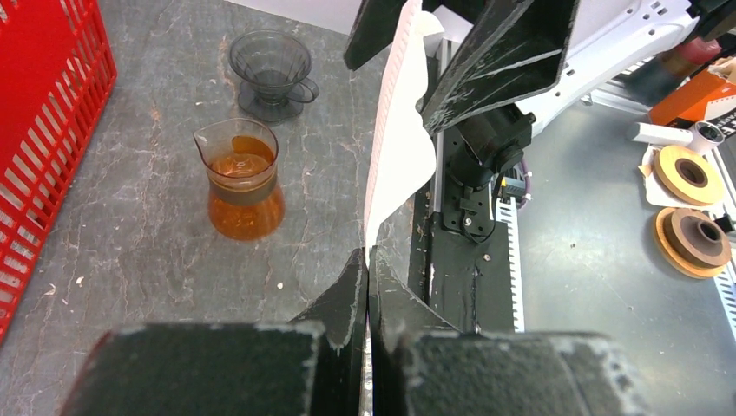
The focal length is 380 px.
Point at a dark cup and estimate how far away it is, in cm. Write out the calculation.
Pixel: (269, 56)
Opposite edges: (262, 30), (281, 104)
Span in the image = √((281 - 262)² + (104 - 30)²) = 76 px
Real span ≈ 9.9 cm
Depth = focal length × real span / span in the image = 380 × 9.9 / 76 = 49.5 cm
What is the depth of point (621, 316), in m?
0.510
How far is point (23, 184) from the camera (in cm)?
34.1
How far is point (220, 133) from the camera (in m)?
0.374
